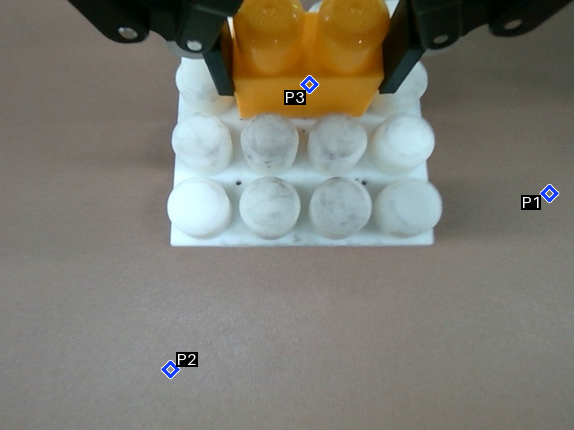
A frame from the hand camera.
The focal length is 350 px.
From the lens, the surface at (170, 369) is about one hundred sixty-one millimetres away.
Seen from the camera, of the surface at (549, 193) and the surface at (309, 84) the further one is the surface at (549, 193).
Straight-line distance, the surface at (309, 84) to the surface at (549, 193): one hundred forty-three millimetres.
